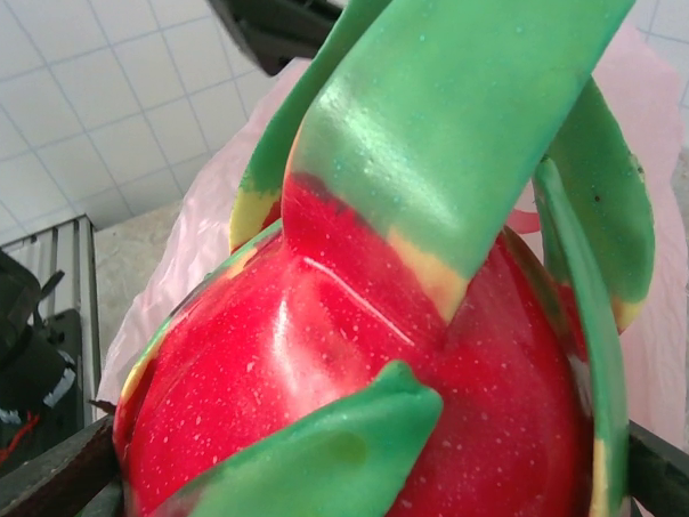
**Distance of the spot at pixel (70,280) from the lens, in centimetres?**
55.1 centimetres

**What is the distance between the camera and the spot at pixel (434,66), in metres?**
0.057 metres

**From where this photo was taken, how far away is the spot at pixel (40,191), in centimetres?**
61.7 centimetres

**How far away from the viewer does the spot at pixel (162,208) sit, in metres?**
0.644 metres

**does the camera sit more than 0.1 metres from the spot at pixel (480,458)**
No

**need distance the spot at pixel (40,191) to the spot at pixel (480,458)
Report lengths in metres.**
0.719 metres

